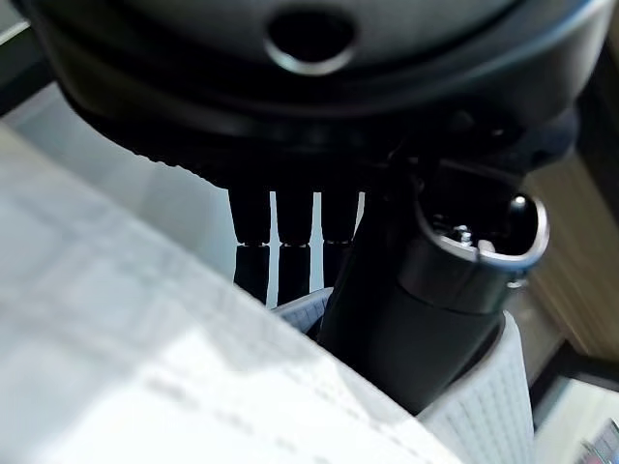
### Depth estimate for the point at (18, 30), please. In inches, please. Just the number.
7.5

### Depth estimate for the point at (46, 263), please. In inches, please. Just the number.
2.4

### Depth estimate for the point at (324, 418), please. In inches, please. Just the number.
2.5

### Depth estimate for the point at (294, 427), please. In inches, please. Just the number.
2.3

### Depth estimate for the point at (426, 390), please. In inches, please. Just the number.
2.9

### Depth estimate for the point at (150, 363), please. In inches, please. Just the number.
2.0

